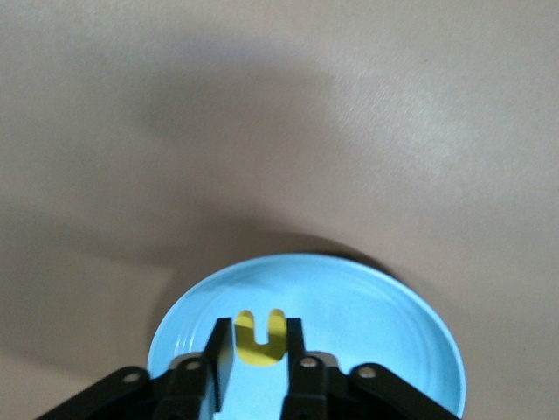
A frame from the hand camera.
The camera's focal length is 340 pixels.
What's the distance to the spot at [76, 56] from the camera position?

18.2 cm

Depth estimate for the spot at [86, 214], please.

21.0 cm

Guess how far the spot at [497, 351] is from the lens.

21.7 cm

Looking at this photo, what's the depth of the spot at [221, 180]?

19.7 cm

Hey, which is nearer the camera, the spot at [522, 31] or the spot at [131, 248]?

the spot at [522, 31]

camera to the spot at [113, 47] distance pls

18.0 cm

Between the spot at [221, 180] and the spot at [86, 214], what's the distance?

9.0 cm

